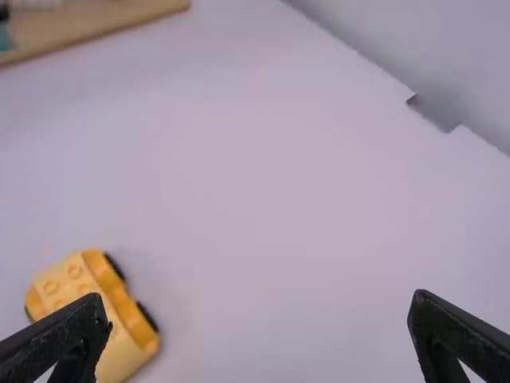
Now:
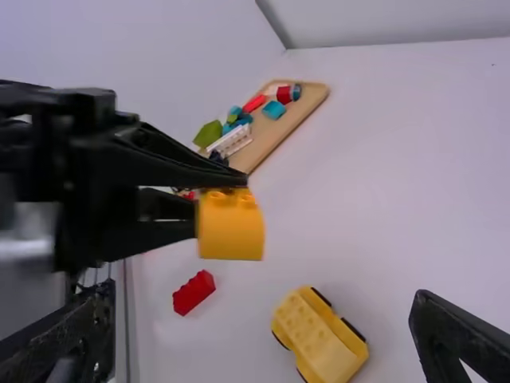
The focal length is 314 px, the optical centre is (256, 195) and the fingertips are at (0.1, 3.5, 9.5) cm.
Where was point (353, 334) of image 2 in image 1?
[145, 322]
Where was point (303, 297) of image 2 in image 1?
[88, 265]
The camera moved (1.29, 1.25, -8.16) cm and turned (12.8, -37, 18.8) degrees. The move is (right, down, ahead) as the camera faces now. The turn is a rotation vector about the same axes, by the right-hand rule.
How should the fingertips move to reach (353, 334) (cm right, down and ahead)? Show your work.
In image 1: (145, 322)
Lens distortion: small
With the camera's turn undone = (145, 322) rotated by (-12.8, 37, -18.8) degrees = (422, 419)
Shift in y = 419 - 334 = 85 px
Pixels from centre = 419 - 195 = 224 px
Depth = (focal length * move down - pixels from centre * move ahead) / shift = (314 * 1.25 - 224 * (-8.16)) / 85 = (392.5 - (-1827.84)) / 85 = 2220.34 / 85 = 26.1 cm
Right of the camera ~ 8.2 cm
Down from the camera ~ 11.7 cm
Offset = (right, down, depth) - fingertips = (8.2, 11.7, 26.1) - (0.1, 3.5, 9.5) = (8.1, 8.2, 16.6) cm
Is that point where the fingertips would close? no
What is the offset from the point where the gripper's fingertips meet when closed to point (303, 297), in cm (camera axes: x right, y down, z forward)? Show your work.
In image 1: (88, 265)
Lens distortion: small
With the camera's turn undone = (88, 265) rotated by (-12.8, 37, -18.8) degrees = (341, 352)
Shift in y = 352 - 297 = 55 px
Pixels from centre = 352 - 195 = 157 px
Depth = (focal length * move down - pixels from centre * move ahead) / shift = (314 * 1.25 - 157 * (-8.16)) / 55 = (392.5 - (-1281.12)) / 55 = 1673.62 / 55 = 30.4 cm
Right of the camera = (x - centre x) * depth / focal length = (303 - 256) * 30.4 / 314 = 4.6 cm
Down from the camera = (y - centre y) * depth / focal length = (297 - 195) * 30.4 / 314 = 9.9 cm
Offset = (right, down, depth) - fingertips = (4.6, 9.9, 30.4) - (0.1, 3.5, 9.5) = (4.5, 6.4, 20.9) cm
Is that point where the fingertips would close? no
